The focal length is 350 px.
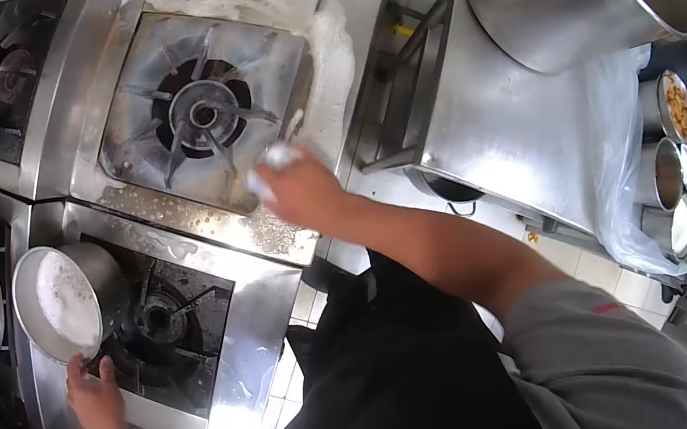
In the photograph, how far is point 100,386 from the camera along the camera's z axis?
0.343 m

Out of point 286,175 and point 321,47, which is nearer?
point 286,175

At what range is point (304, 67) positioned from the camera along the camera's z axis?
51.2 centimetres

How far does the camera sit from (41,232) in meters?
0.449

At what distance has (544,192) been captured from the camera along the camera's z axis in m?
0.460

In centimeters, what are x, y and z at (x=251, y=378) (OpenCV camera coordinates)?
(-15.8, 28.9, 55.3)

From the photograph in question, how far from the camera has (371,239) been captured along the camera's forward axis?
413 millimetres

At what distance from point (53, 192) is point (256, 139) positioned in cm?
37.7

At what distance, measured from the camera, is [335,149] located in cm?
52.3

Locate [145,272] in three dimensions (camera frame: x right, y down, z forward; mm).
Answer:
(-330, 96, 513)

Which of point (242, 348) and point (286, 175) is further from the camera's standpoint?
point (242, 348)

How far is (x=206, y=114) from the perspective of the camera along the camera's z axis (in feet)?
1.928

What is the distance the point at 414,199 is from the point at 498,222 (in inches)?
15.19

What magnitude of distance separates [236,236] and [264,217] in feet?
0.176

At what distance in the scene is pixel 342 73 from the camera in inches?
20.05

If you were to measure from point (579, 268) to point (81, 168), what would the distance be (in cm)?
167.6

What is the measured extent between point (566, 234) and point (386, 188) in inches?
25.52

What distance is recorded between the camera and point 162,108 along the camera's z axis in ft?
1.774

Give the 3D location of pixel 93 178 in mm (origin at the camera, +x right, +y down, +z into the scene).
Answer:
(-428, -68, 489)

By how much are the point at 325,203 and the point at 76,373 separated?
1.441 ft
